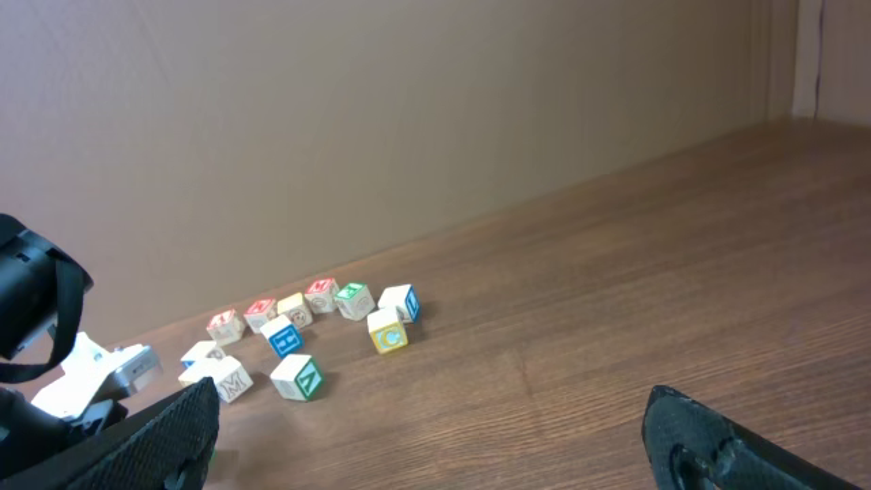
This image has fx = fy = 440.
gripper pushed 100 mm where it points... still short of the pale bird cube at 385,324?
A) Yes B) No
A)
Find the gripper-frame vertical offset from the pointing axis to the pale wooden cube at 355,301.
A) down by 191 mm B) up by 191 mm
A)
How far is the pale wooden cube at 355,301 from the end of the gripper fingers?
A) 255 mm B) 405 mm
B)
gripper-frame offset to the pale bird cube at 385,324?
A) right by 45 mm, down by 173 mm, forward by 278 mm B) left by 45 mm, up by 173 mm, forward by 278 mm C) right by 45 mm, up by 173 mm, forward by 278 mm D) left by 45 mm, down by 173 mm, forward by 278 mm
D)
